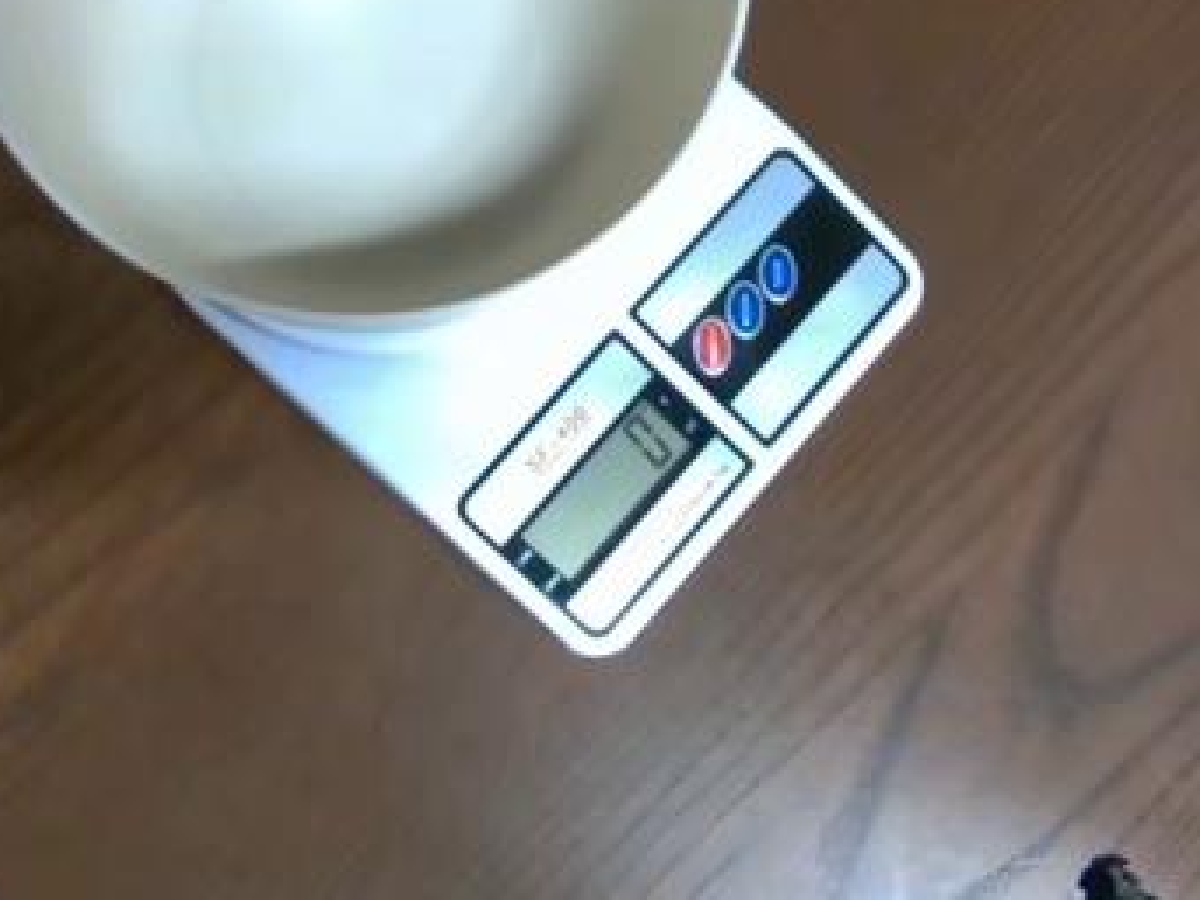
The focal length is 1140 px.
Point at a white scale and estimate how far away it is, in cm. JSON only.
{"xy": [586, 414], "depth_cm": 31.5}
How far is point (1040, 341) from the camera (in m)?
0.35
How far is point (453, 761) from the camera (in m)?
0.33
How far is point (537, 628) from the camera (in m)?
0.33
